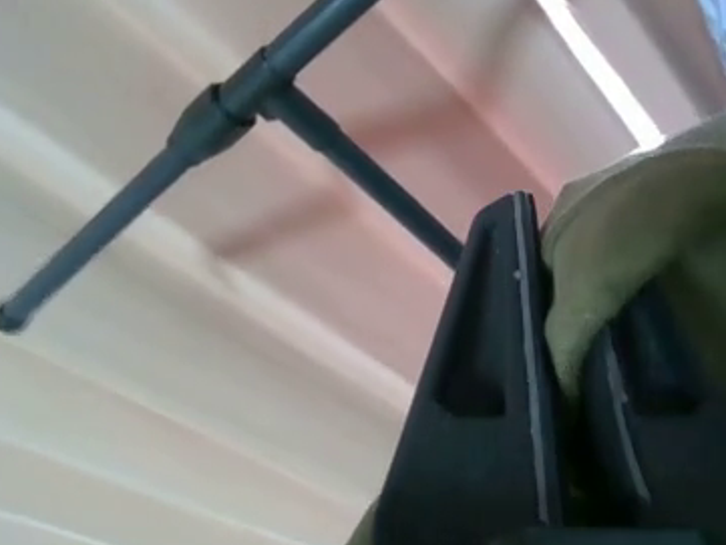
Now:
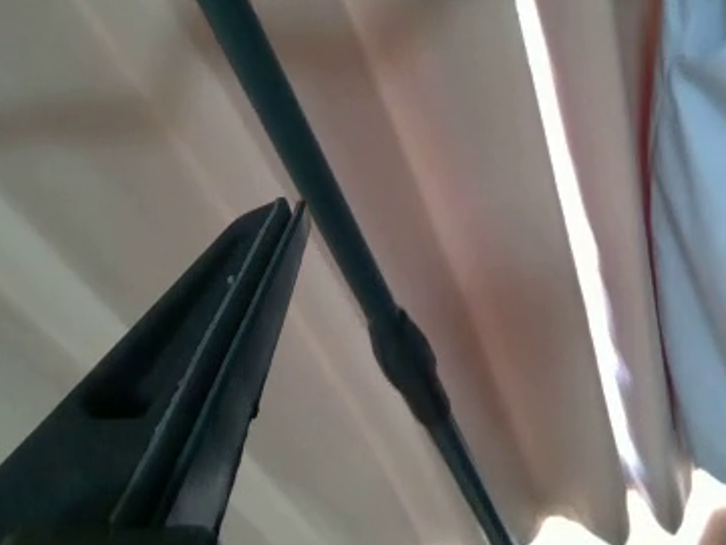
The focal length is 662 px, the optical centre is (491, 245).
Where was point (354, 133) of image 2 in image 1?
[484, 171]
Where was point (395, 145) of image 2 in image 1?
[520, 168]
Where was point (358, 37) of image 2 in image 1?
[464, 98]
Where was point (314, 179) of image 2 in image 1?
[430, 238]
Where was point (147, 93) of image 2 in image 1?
[334, 186]
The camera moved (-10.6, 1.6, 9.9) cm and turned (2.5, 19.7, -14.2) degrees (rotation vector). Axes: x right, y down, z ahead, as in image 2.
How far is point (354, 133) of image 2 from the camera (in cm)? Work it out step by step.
Match in image 1: (484, 171)
Lens distortion: small
Corrected for the turn = (484, 171) rotated by (-2.5, -19.7, 14.2) degrees = (266, 168)
Parallax in x = 266 - 354 = -88 px
Pixels from centre = 266 - 491 = -225 px
Depth = (focal length * move right - pixels from centre * move ahead) / parallax = (662 * (-10.6) - (-225) * 9.9) / (-88) = (-7017.2 - (-2227.5)) / (-88) = -4789.7 / (-88) = 54.4 cm
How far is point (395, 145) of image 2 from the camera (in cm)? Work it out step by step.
Match in image 1: (520, 168)
Lens distortion: small
Corrected for the turn = (520, 168) rotated by (-2.5, -19.7, 14.2) degrees = (305, 175)
Parallax in x = 305 - 395 = -90 px
Pixels from centre = 305 - 491 = -186 px
Depth = (focal length * move right - pixels from centre * move ahead) / parallax = (662 * (-10.6) - (-186) * 9.9) / (-90) = (-7017.2 - (-1841.4)) / (-90) = -5175.8 / (-90) = 57.5 cm
